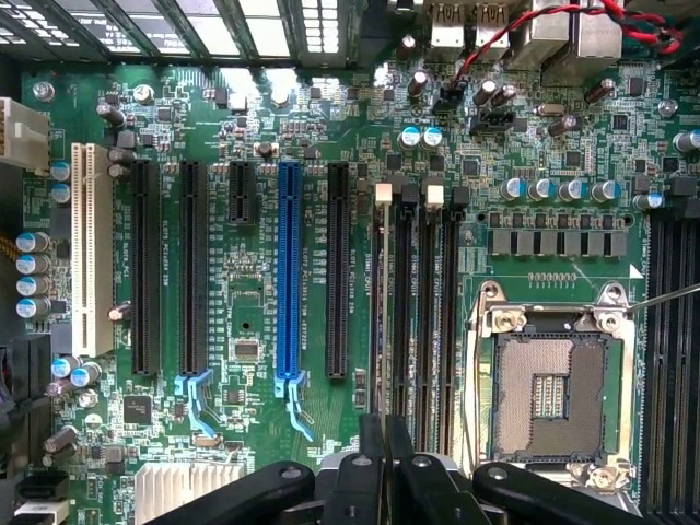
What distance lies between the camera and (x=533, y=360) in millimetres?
191

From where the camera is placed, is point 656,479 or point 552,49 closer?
point 552,49

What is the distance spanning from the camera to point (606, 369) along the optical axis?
192 millimetres

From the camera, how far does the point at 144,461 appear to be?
7.46 inches

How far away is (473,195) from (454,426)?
0.103 m

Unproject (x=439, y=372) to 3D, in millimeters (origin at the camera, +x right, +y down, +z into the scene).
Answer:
(40, 46, 190)

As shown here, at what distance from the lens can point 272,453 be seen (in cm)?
19.1

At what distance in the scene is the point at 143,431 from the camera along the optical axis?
18.9cm

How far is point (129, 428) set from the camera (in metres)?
0.189

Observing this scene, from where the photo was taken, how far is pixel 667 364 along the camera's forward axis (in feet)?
0.632

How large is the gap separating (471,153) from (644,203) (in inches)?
3.08

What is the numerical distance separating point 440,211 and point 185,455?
0.505 feet

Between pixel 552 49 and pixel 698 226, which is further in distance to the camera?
pixel 698 226

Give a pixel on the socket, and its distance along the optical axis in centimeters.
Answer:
(547, 394), 19.2 centimeters

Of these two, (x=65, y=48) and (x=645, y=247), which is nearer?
(x=65, y=48)

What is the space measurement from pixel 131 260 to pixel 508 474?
161mm

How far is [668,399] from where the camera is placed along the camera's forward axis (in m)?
0.193

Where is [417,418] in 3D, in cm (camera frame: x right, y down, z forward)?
(3.0, 6.7, 19.0)
